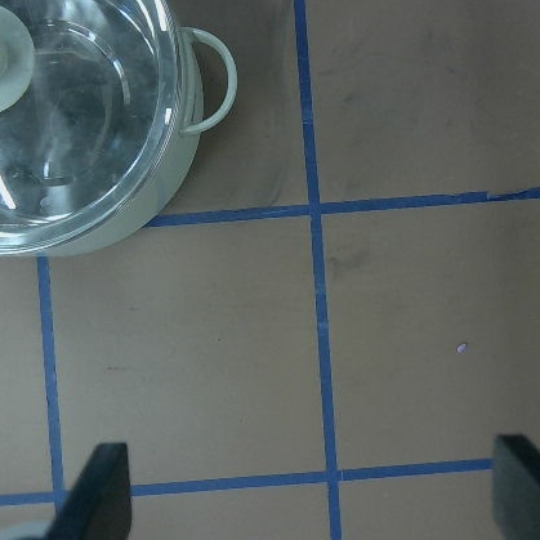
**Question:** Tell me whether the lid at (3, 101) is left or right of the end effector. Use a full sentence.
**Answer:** Compared with the jaws, the lid at (3, 101) is off to the left.

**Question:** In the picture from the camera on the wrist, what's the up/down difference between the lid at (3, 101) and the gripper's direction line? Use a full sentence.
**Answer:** The gripper's vertical error to the lid at (3, 101), expressed in its own frame, is 4.6 in up.

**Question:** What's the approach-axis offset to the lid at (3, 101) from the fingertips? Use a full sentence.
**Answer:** Along the gripper's pointing direction, the lid at (3, 101) lies ahead of the fingertips by 8.1 in.

